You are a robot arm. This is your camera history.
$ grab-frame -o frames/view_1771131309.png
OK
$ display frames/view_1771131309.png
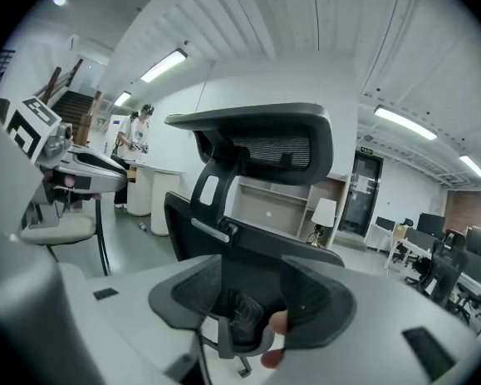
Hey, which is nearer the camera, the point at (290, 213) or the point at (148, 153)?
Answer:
Should be the point at (290, 213).
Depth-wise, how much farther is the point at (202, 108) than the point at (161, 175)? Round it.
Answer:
Something like 0.3 metres.
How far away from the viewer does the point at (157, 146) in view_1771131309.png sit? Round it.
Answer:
Looks like 2.0 metres.
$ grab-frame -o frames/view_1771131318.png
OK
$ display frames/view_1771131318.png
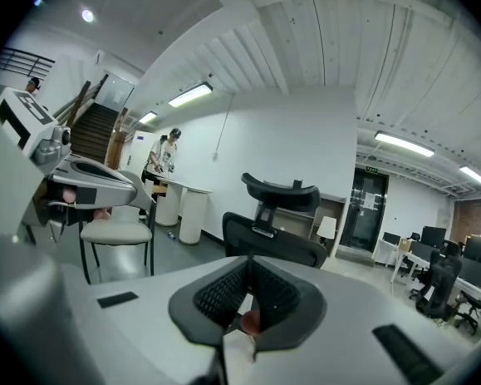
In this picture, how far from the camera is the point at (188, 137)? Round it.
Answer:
Looks like 2.5 metres.
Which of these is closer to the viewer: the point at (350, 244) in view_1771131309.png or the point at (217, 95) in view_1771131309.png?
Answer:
The closer one is the point at (217, 95) in view_1771131309.png.
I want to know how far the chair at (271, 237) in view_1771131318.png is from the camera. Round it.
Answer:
Around 0.5 metres.
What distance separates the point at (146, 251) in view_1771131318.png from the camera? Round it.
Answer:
I'd say 0.9 metres.
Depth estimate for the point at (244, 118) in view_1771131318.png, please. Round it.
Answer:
I'd estimate 1.8 metres.
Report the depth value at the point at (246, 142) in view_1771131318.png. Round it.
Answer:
Close to 1.7 metres.
